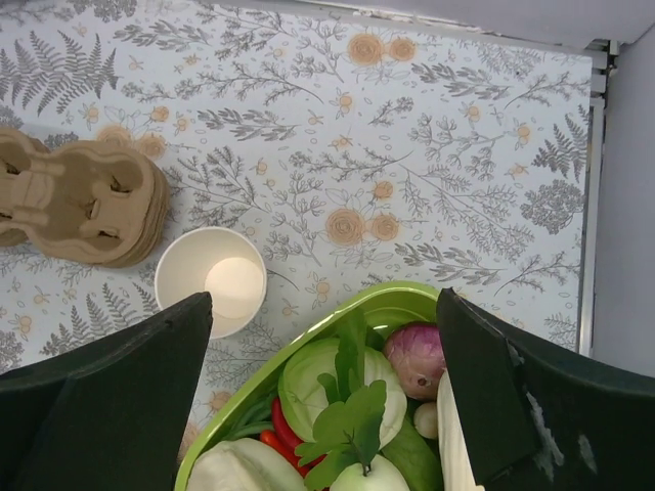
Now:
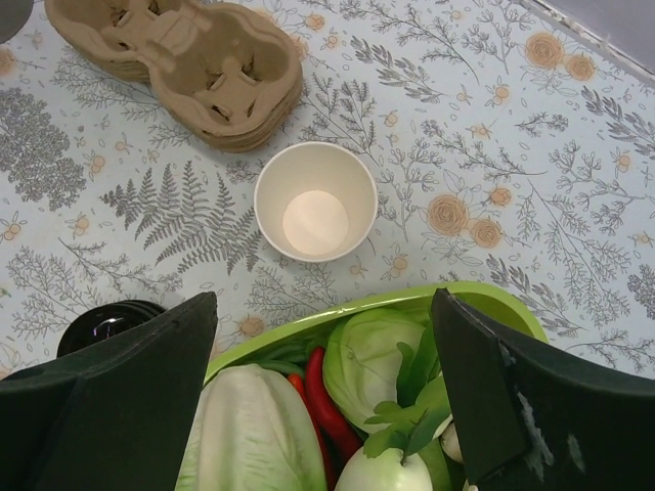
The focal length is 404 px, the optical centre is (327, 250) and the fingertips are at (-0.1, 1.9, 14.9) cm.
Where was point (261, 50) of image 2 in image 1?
[116, 169]
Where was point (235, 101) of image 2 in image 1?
[117, 218]
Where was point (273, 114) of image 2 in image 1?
[148, 220]
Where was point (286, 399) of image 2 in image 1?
[260, 459]
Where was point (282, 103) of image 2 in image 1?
[152, 207]
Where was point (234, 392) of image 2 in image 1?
[209, 476]
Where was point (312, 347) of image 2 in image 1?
[271, 400]
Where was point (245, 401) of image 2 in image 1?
[219, 480]
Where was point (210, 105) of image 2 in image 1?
[96, 233]
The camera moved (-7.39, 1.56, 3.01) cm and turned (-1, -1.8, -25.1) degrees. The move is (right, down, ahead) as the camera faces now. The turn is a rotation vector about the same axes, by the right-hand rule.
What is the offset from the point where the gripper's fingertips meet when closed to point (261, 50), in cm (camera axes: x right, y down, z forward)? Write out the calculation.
Match in image 1: (116, 169)
Lens distortion: small
Corrected for the turn = (116, 169) rotated by (1, 1.8, 25.1) degrees = (185, 84)
Parallax in x = 185 − 261 = -76 px
Pixels from centre = 185 − 327 = -142 px
Depth = (focal length × move right − pixels from centre × move ahead) / parallax = (404 × (-7.39) − (-142) × 3.01) / (-76) = (-2985.56 − (-427.42)) / (-76) = -2558.14 / (-76) = 33.7 cm
Right of the camera ≈ -5.6 cm
Down from the camera ≈ -16.8 cm
From the fingertips = (right, down, depth) − fingertips = (-5.6, -16.8, 33.7) − (-0.1, 1.9, 14.9) = (-5.5, -18.7, 18.8) cm
Between the fingers? no
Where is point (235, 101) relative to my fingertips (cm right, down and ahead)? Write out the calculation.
Match in image 1: (117, 218)
Lens distortion: small
Corrected for the turn = (117, 218) rotated by (1, 1.8, 25.1) degrees = (166, 129)
Parallax in x = 166 − 235 = -69 px
Pixels from centre = 166 − 327 = -161 px
Depth = (focal length × move right − pixels from centre × move ahead) / parallax = (404 × (-7.39) − (-161) × 3.01) / (-69) = (-2985.56 − (-484.61)) / (-69) = -2500.95 / (-69) = 36.2 cm
Right of the camera = (x − centre x) × depth / focal length = (235 − 327) × 36.2 / 404 = -8.2 cm
Down from the camera = (y − centre y) × depth / focal length = (101 − 250) × 36.2 / 404 = -13.4 cm
From the fingertips = (right, down, depth) − fingertips = (-8.2, -13.4, 36.2) − (-0.1, 1.9, 14.9) = (-8.1, -15.3, 21.3) cm
Between the fingers? no
